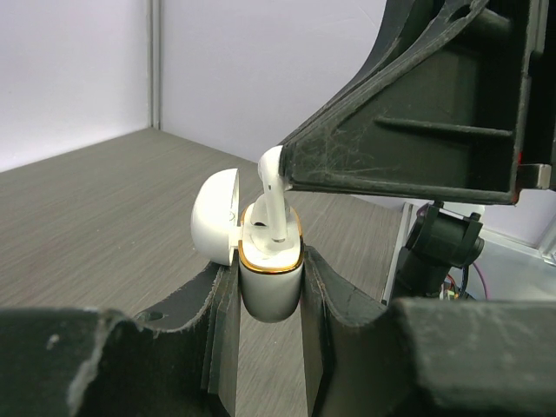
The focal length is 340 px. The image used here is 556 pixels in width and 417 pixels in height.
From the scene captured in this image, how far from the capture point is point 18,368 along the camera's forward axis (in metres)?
0.030

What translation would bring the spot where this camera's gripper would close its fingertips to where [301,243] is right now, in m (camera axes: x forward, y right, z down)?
(-0.029, 0.011, -0.007)

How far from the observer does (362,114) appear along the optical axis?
4.24 inches

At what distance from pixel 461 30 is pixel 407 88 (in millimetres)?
26

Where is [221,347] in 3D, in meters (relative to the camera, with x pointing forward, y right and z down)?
(0.081, -0.014, 0.033)

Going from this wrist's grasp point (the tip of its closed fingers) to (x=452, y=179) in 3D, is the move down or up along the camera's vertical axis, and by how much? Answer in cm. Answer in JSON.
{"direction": "up", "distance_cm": 2.9}

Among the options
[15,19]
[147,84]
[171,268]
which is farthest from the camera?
[147,84]

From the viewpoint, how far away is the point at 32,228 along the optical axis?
503mm

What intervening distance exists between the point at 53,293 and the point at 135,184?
0.297 meters

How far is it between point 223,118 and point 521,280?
29.18 inches

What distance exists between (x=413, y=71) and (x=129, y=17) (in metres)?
0.891

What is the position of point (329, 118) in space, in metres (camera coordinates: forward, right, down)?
(0.104, 0.015, -0.028)

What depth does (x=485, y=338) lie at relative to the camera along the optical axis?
0.106 feet

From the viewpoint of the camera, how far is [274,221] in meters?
0.113

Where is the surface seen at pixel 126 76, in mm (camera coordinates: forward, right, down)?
(848, -383, -337)

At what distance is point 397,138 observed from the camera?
0.112 m

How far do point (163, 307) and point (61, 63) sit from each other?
804 millimetres

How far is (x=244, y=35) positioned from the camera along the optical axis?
2.553 feet

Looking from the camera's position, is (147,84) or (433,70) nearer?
(433,70)

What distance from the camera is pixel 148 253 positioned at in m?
0.502

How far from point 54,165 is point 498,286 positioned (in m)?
0.860

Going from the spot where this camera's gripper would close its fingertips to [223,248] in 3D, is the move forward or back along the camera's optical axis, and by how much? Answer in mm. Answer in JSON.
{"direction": "back", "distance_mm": 40}

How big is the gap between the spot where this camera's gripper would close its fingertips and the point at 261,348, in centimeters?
28.5

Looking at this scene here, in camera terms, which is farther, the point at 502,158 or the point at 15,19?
the point at 15,19

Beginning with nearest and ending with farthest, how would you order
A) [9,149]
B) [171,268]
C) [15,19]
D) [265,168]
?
[265,168] → [171,268] → [15,19] → [9,149]

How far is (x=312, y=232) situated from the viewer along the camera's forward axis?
2.063ft

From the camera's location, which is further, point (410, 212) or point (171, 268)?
point (410, 212)
